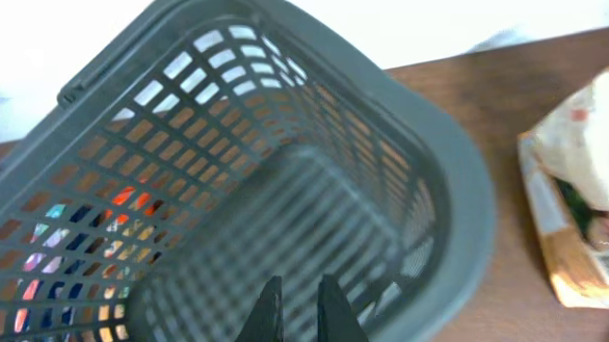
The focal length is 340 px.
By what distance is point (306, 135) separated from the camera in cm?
45.8

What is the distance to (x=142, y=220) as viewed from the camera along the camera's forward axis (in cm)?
41.1

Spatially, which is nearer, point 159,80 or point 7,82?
point 159,80

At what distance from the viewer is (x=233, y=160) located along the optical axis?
1.460ft

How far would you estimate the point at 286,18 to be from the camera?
22.7 cm

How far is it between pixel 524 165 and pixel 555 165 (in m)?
0.063

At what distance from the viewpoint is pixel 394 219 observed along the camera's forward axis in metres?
0.393

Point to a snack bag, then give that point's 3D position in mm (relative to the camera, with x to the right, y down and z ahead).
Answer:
(591, 211), at (248, 35, 287)

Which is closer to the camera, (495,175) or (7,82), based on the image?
(495,175)

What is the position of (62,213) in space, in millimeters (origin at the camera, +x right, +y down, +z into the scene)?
(-241, 42, 335)

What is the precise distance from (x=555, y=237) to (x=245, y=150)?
0.359 metres

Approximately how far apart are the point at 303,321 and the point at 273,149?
0.227 metres

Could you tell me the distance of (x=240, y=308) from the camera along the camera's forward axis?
0.433 m

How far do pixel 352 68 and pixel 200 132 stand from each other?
9.41 inches

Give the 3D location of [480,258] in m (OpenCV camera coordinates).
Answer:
(0.077, 0.038, 0.146)

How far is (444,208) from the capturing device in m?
0.162

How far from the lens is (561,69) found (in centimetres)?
43.0

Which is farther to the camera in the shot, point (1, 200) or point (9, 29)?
point (9, 29)
